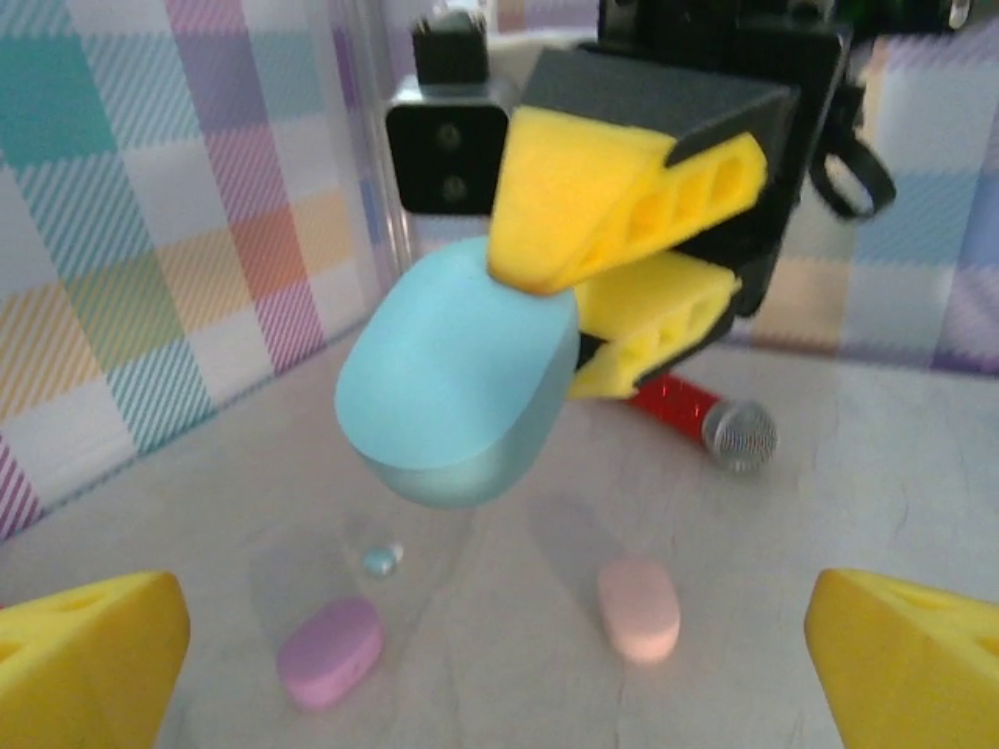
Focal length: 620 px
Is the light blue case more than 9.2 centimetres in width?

No

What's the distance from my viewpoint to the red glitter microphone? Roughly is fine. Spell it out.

Forty-four centimetres

